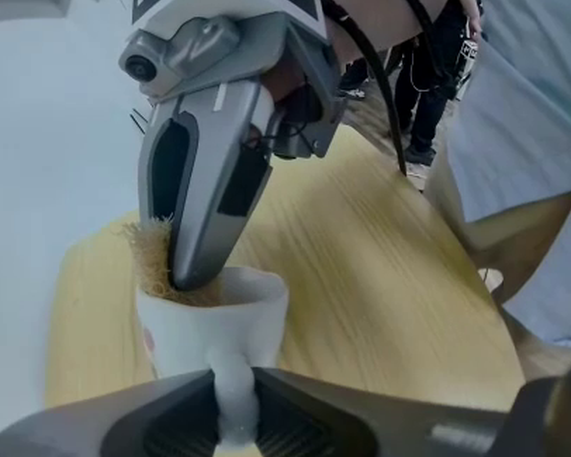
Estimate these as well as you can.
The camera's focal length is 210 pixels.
Question: What's the z-distance of the spot at pixel [244, 391] from the camera?
(1) 83 millimeters (2) 172 millimeters
Answer: (1)

Question: Need depth of the spot at pixel [235, 186] from the camera.
(1) 91 millimeters (2) 60 millimeters
Answer: (1)

Question: What's the z-distance of the spot at pixel [408, 277] from the camera?
(1) 195 millimeters (2) 111 millimeters
Answer: (1)

Question: How far off is the spot at pixel [134, 312] from whoever took this picture?
(1) 216 millimeters (2) 919 millimeters (3) 446 millimeters
Answer: (1)

Question: What's the straight distance from the spot at pixel [244, 391] over to the spot at pixel [235, 186]?
(1) 46 millimeters (2) 98 millimeters
Answer: (2)

Question: Find the distance between the spot at pixel [68, 290] and the camera.
(1) 115 millimeters (2) 55 millimeters (3) 26 millimeters (4) 243 millimeters
Answer: (4)

Question: depth of the spot at pixel [69, 400]
(1) 136 millimeters (2) 47 millimeters (3) 80 millimeters
Answer: (1)

Question: From this vantage point, how far off is the spot at pixel [215, 227]?
(1) 94 millimeters (2) 48 millimeters (3) 183 millimeters
Answer: (1)

